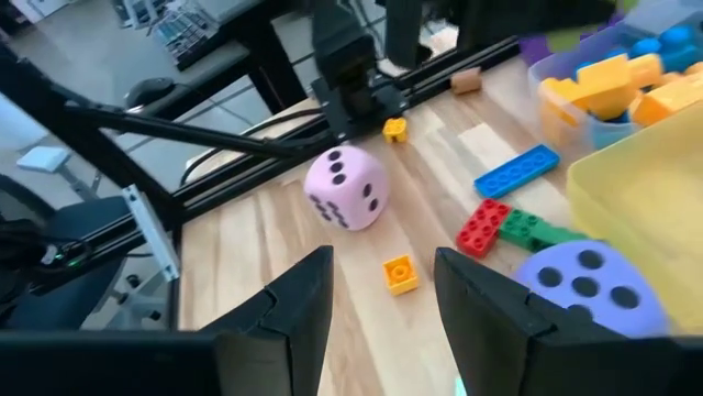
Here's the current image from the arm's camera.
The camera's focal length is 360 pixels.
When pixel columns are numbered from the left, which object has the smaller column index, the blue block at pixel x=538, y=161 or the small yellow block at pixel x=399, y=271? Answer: The small yellow block
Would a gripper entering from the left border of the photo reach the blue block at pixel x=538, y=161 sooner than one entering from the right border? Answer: No
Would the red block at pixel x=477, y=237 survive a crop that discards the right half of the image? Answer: No
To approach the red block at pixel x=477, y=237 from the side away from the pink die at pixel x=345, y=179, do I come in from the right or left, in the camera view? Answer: Right
